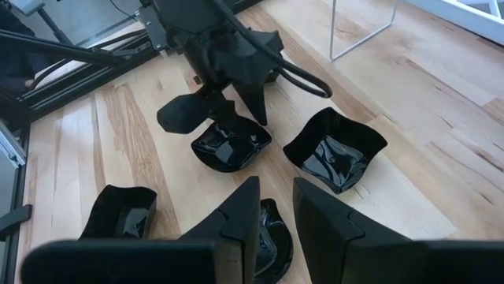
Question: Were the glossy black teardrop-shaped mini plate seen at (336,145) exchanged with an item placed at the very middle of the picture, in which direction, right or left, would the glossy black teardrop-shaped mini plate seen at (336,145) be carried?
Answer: left

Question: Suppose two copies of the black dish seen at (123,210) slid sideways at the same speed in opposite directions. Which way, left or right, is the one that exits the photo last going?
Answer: right

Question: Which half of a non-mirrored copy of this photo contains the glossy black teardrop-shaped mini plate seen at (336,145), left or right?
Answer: right

